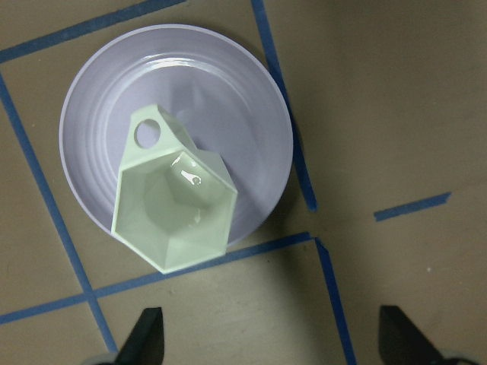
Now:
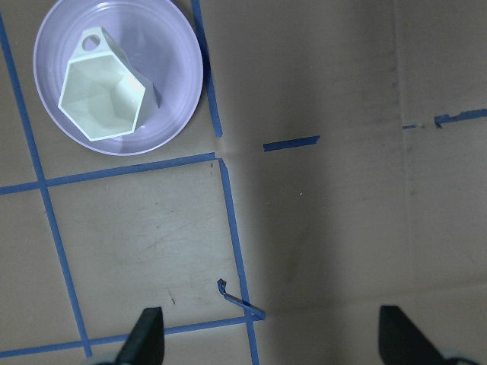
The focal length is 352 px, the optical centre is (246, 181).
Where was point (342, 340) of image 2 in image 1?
out of view
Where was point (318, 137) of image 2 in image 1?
[448, 194]
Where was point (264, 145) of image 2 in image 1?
[375, 214]
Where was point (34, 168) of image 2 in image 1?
[77, 278]
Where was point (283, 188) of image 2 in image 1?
[404, 265]
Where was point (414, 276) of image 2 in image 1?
out of view
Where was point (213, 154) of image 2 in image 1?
[306, 234]
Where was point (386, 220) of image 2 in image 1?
out of view
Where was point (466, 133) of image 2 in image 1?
out of view
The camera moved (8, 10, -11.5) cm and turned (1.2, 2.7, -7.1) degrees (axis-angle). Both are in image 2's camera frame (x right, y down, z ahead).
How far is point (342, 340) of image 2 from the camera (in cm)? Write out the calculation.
In image 1: out of view, so can't triangulate
Depth: about 51.7 cm
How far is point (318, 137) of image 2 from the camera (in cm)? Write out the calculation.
In image 1: (448, 194)
Lens distortion: small
With the camera's turn undone = (448, 194) rotated by (-1.2, -2.7, 7.1) degrees = (423, 224)
Disparity in x = 423 - 318 = 105 px
Pixels from centre = 423 - 246 = 177 px
Depth = (focal length * move right - pixels from centre * move ahead) / disparity = (352 * 8 - 177 * (-11.5)) / 105 = (2816 - (-2035.5)) / 105 = 4851.5 / 105 = 46.2 cm
